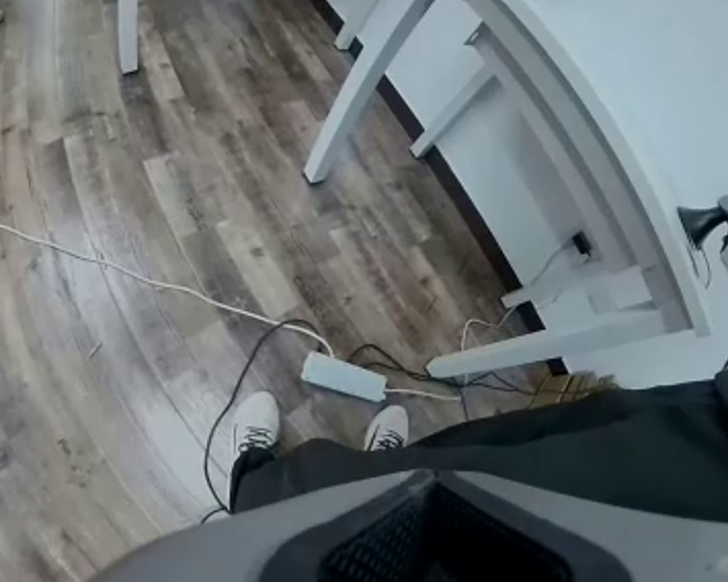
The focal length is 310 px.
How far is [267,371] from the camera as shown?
2.450ft

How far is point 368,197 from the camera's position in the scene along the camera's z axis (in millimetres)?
1058

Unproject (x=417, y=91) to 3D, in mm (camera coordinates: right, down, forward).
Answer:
(185, -813, 1143)

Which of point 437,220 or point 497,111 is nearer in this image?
point 497,111

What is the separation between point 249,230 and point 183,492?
65.9 centimetres

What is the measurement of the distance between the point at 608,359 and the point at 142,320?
149.8 centimetres

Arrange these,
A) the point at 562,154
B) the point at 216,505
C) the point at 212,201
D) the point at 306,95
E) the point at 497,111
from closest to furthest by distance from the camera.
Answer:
the point at 562,154, the point at 216,505, the point at 212,201, the point at 497,111, the point at 306,95

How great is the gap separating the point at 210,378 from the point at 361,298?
0.458m

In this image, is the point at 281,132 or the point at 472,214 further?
the point at 472,214

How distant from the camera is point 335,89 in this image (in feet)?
3.846

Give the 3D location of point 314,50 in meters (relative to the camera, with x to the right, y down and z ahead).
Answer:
(-0.251, -1.044, 1.206)

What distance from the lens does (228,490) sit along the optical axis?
61.2 cm

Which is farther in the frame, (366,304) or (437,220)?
(437,220)

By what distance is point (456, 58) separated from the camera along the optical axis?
0.957m

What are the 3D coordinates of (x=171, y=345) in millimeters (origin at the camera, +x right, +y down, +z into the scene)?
(-447, 115, 677)

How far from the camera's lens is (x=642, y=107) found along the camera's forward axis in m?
0.586

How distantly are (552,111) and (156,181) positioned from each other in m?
0.926

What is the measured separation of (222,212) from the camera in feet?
2.728

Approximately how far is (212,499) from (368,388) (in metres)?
0.458

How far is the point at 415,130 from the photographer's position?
122.3 centimetres

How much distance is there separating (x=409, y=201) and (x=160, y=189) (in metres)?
0.795

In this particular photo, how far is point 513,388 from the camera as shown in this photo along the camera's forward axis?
3.458 feet

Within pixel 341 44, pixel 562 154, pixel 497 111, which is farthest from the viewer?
pixel 341 44
